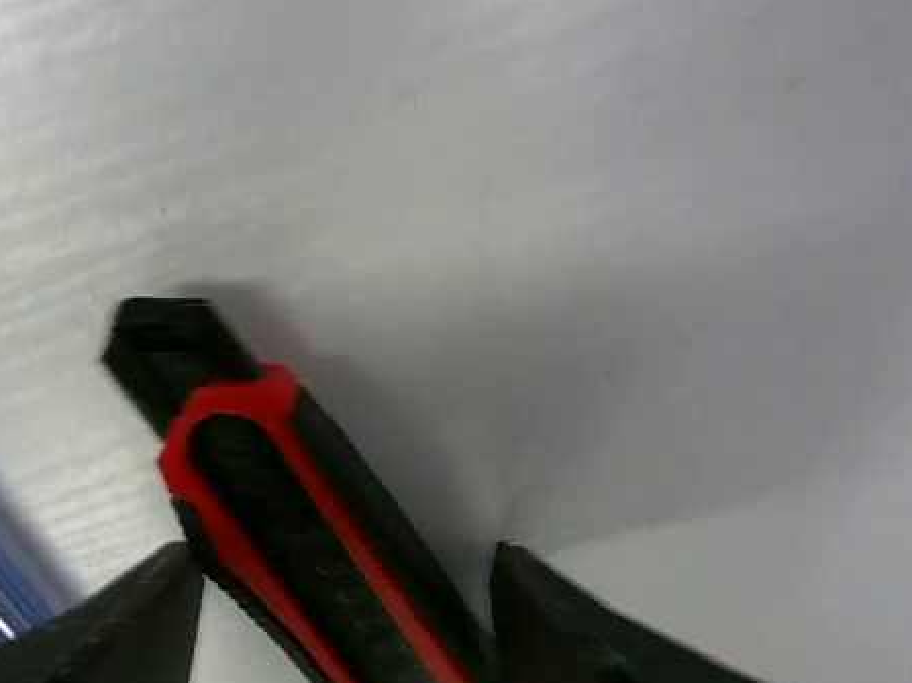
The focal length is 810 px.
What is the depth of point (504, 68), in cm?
11.2
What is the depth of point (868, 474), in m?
0.143
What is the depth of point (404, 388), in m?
0.135
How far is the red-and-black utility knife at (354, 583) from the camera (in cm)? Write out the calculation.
True span ≈ 3.1 cm
Edge pixels: (276, 639), (419, 537)
Span in pixels = √((419 - 276)² + (639 - 537)²) = 176 px
Distance from the camera = focal length × true span / span in pixels = 810 × 3.1 / 176 = 14.3 cm
